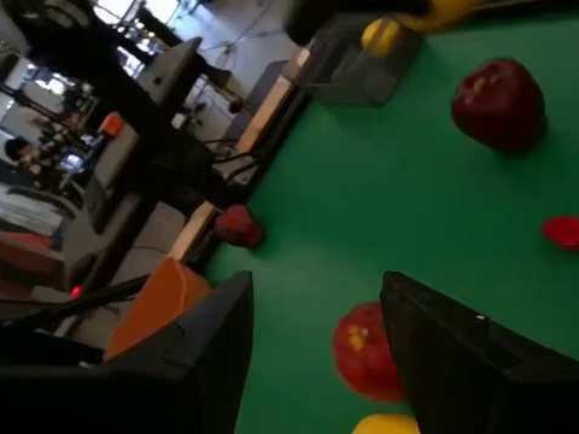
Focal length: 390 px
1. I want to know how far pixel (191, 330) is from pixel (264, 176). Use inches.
25.5 inches
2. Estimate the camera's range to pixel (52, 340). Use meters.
0.611 meters
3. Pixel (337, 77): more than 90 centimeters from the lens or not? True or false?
False
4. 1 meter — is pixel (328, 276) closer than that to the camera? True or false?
True
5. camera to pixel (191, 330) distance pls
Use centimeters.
6.9 centimeters
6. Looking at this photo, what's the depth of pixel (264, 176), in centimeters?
70.9 centimeters
